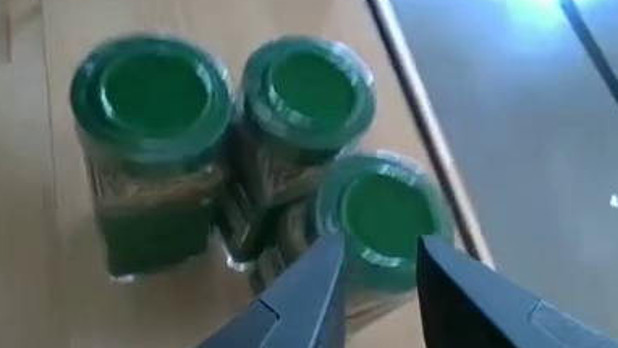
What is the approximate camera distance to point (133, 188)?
6.14 inches

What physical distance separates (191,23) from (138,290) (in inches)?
6.09

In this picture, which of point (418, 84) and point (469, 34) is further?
point (469, 34)

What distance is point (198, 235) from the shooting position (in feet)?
0.687

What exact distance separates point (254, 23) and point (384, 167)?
18.4cm

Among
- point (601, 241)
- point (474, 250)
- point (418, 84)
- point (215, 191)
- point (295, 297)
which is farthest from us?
point (601, 241)

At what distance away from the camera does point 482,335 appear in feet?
0.231

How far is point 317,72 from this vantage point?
172 mm

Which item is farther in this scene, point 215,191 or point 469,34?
point 469,34

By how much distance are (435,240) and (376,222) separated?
0.053 metres

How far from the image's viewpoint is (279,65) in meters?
0.169

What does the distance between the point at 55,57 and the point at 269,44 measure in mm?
152

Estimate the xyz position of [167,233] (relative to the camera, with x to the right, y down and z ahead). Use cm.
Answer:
(-5.1, 2.2, 19.3)

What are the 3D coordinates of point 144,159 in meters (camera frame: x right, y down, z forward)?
(-0.044, -0.004, 0.143)

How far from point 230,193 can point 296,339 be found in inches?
5.65

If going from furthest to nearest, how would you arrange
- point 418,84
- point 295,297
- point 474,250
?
1. point 418,84
2. point 474,250
3. point 295,297

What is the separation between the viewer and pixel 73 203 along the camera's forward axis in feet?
0.784

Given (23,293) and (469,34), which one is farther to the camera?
(469,34)

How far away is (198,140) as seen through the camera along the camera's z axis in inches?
5.88

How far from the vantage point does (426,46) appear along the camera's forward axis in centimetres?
160.0

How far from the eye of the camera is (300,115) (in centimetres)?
16.2

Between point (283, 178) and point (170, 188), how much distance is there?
36mm

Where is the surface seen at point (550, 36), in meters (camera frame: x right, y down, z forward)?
(0.852, -0.485, 1.790)
